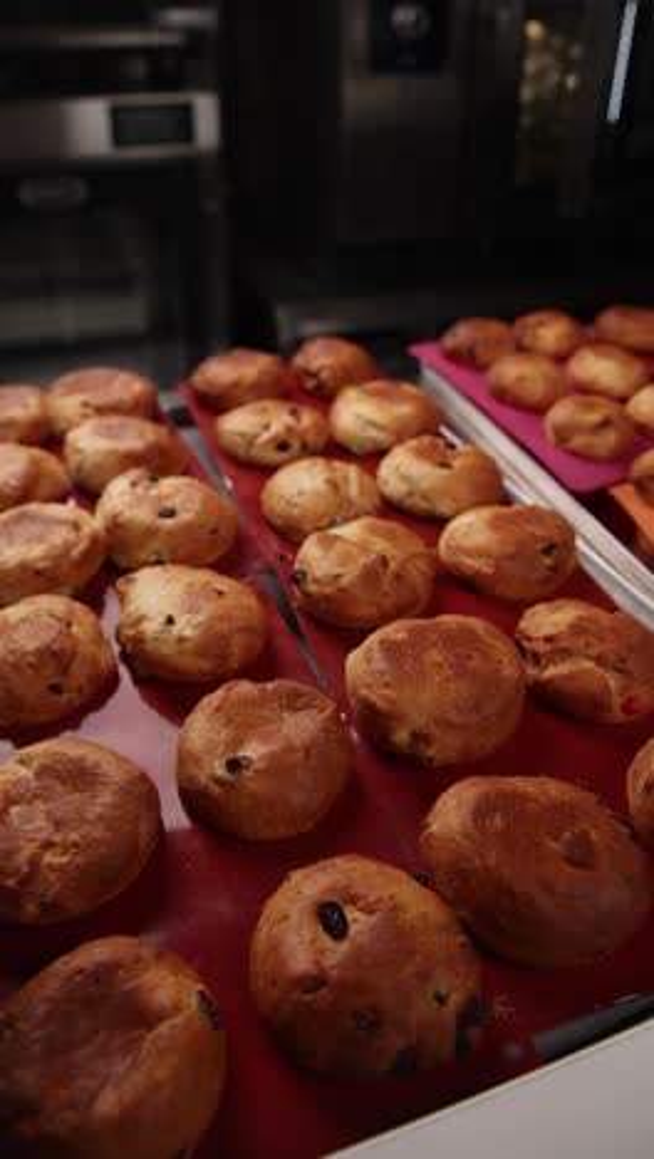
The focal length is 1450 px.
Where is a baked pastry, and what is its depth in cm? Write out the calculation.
Position in the image: (365, 972)
Edges: (266, 905), (471, 1043)
Apparent size = sqrt((471 - 266)**2 + (1043 - 905)**2) = 247 px
Real size ~ 9.5 cm
Depth = focal length * real size / apparent size = 1450 * 9.5 / 247 = 55.8 cm
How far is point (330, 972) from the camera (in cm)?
55.1
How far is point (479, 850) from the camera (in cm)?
59.9
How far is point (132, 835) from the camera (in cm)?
61.7
